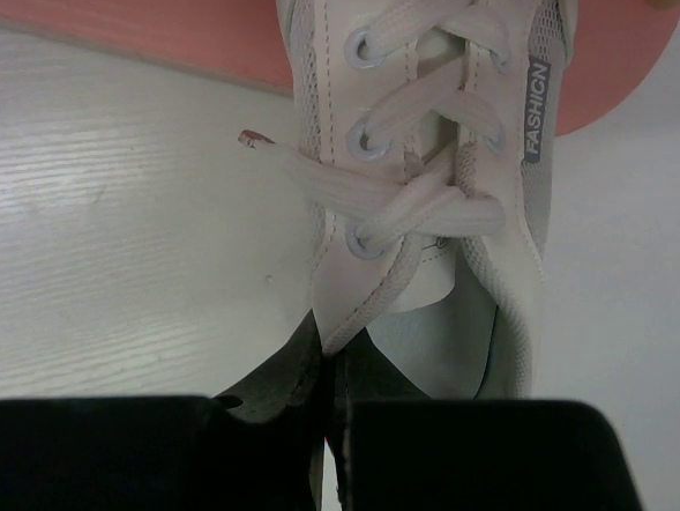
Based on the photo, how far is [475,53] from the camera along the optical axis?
3.92 inches

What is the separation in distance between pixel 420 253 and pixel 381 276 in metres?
0.010

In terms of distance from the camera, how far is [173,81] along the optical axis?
0.625ft

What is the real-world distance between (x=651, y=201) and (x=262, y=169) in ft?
0.727

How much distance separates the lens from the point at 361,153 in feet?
0.320

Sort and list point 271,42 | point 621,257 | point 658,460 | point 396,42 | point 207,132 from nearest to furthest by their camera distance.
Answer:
1. point 396,42
2. point 271,42
3. point 207,132
4. point 621,257
5. point 658,460

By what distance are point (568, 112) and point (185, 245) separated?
18.5 centimetres

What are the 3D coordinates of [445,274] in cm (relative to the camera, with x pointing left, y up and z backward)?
(-2.6, -0.5, -11.5)

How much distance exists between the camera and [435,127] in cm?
10.1

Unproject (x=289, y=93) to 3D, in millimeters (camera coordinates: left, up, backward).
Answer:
(21, 68, -192)

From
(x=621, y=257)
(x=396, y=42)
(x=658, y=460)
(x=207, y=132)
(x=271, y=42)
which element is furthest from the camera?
(x=658, y=460)

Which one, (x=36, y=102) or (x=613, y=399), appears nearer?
(x=36, y=102)

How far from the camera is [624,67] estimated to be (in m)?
0.209

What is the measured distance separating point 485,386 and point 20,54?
0.208 meters

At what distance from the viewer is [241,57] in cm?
17.3

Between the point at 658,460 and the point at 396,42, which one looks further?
the point at 658,460

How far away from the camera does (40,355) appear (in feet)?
0.654

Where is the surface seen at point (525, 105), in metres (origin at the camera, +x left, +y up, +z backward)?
(-0.046, 0.037, -0.110)

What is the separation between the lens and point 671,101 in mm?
248

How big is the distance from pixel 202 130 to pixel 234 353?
10.3 centimetres

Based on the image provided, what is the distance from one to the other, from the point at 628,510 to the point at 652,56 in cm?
25.0

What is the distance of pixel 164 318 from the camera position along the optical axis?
0.683 ft
